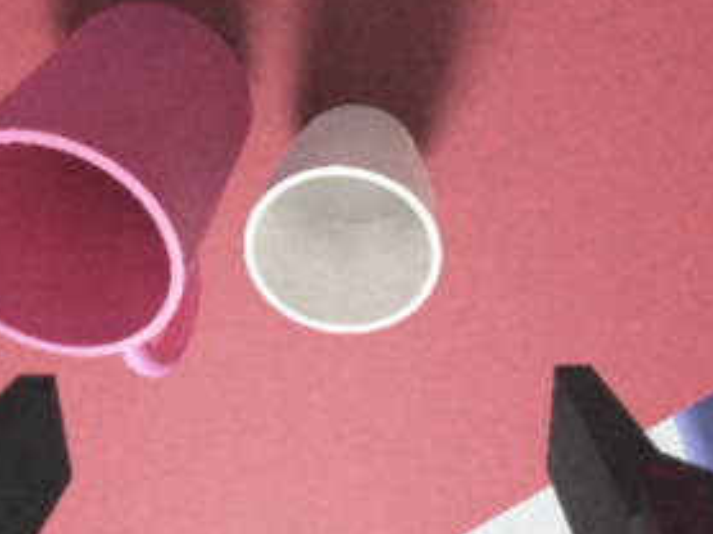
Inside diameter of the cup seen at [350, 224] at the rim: 5.9 cm
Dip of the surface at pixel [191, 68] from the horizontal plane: 90°
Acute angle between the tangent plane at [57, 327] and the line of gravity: 0°
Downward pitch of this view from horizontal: 55°
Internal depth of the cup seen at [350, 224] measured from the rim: 5.9 cm
